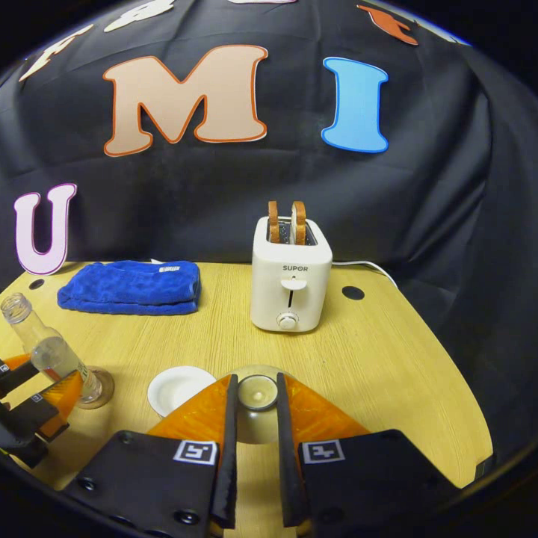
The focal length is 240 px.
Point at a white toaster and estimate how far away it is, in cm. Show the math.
Pixel: (289, 266)
Endpoints: (252, 272), (328, 276)
Size in the image = √((328 − 252)² + (276 − 272)²) = 76 px
Physical size ≈ 11.6 cm
Distance from the camera = focal length × physical size / size in the image = 240 × 11.6 / 76 = 36.6 cm
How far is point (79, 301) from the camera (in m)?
0.434
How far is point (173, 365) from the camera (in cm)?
34.2
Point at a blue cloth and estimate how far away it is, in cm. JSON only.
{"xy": [123, 286], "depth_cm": 48.9}
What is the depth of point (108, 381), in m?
0.284
